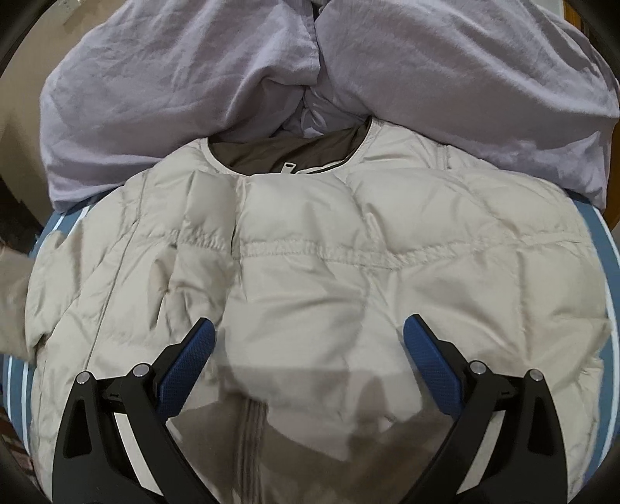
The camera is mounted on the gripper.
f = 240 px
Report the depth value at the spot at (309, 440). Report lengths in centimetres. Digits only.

8.1

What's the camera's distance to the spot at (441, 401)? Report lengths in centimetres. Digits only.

6.5

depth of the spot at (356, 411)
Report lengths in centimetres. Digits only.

8.7

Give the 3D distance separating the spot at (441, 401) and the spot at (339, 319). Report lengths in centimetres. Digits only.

6.2

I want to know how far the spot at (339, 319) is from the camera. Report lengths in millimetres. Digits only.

112

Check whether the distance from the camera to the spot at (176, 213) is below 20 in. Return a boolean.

true

